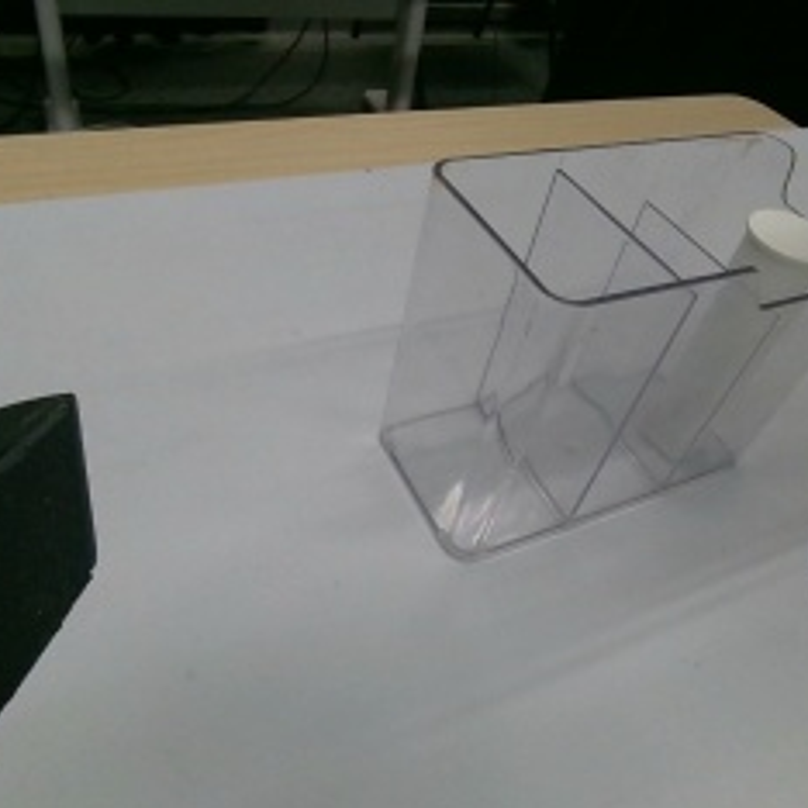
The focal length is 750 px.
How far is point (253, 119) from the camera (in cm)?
168.8
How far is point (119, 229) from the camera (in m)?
0.32
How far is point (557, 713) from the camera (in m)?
0.20
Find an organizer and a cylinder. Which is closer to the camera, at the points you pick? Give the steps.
Organizer: pixel (606, 385), depth ≈ 19.0 cm
Cylinder: pixel (782, 260), depth ≈ 21.3 cm
Compare the depths: 19.0 < 21.3
Closer to the camera: organizer
